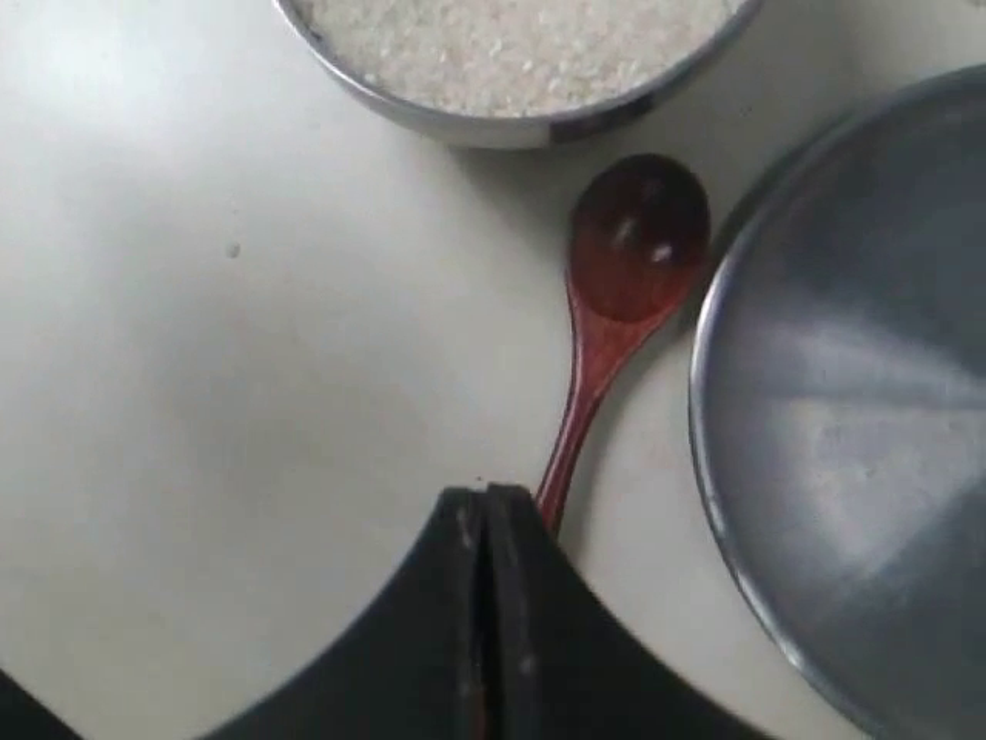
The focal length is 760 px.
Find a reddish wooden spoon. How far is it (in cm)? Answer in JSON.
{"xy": [641, 222], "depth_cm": 22.4}
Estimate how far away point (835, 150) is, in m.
0.22
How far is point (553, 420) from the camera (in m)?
0.23
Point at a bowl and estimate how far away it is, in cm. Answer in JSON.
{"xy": [532, 131], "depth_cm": 18.2}
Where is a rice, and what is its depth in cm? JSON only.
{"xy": [470, 57], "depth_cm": 19.0}
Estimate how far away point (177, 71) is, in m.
0.26
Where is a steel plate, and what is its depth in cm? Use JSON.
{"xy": [840, 366], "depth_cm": 22.2}
